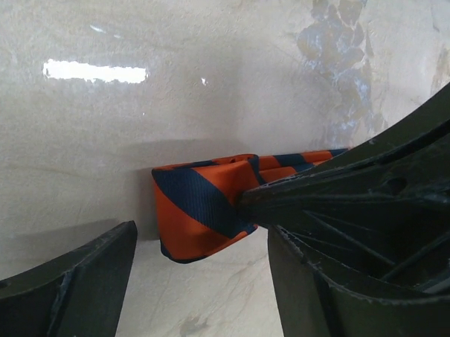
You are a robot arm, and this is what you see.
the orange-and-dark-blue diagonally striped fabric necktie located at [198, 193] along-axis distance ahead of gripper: 0.4 in
